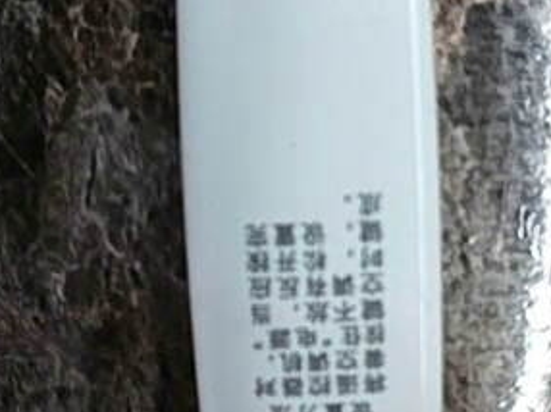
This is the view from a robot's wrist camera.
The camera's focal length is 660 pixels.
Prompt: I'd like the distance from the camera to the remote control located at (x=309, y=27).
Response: It's about 68 millimetres away.

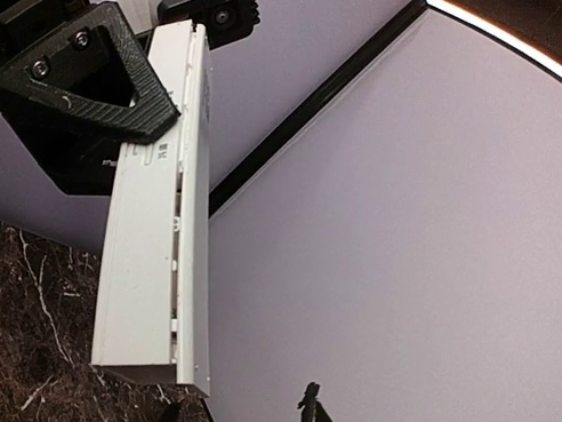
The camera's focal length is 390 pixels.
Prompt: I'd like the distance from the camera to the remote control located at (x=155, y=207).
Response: It's about 105 millimetres away.

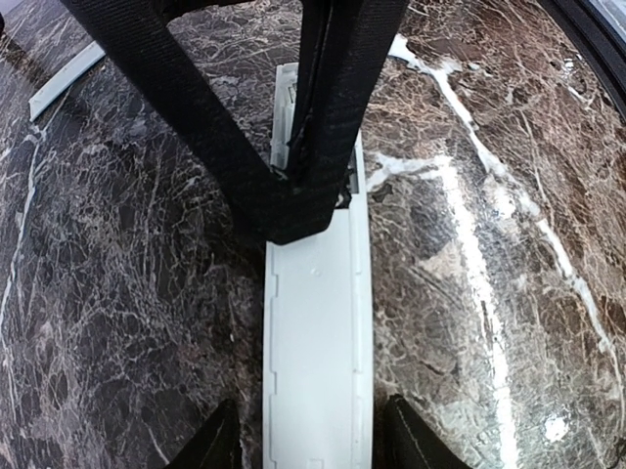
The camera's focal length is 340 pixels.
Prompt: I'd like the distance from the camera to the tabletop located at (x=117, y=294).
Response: It's about 123 millimetres away.

